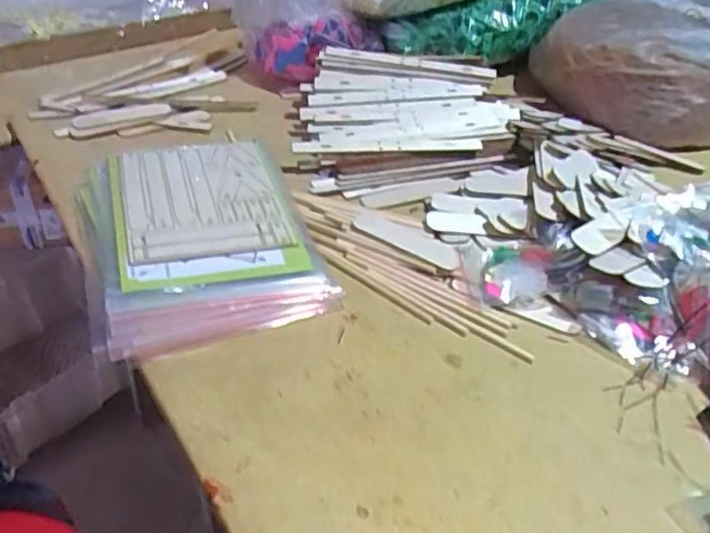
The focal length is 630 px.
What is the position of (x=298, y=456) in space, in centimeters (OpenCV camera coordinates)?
(-3.4, 11.3, 37.5)

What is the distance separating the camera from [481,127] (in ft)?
2.255

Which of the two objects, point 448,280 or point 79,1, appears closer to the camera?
point 448,280

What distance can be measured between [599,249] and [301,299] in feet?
0.784

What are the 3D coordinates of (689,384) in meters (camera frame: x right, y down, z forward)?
(0.234, 0.082, 0.440)

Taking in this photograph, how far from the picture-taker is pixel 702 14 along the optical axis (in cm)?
82.5

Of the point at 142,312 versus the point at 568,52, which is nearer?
the point at 142,312

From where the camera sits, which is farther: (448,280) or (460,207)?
(460,207)

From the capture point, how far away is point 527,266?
1.675 ft

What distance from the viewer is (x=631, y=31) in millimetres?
777

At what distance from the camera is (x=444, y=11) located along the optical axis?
81.7 cm

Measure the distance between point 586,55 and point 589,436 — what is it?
0.508m

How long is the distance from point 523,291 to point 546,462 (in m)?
0.151

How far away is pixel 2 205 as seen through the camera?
1.576 meters

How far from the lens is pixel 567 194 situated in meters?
0.582

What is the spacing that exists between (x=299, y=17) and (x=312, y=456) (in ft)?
1.801

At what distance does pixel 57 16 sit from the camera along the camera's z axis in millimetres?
969

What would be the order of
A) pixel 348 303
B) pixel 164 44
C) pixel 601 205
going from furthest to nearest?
1. pixel 164 44
2. pixel 601 205
3. pixel 348 303

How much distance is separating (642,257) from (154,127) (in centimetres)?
50.6

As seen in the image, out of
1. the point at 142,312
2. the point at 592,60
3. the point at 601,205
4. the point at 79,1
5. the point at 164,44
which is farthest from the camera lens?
the point at 79,1

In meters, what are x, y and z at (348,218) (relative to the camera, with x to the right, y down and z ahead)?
(-0.006, -0.043, 0.569)

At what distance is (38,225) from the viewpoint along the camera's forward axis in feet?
5.124

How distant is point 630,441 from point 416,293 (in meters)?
0.185
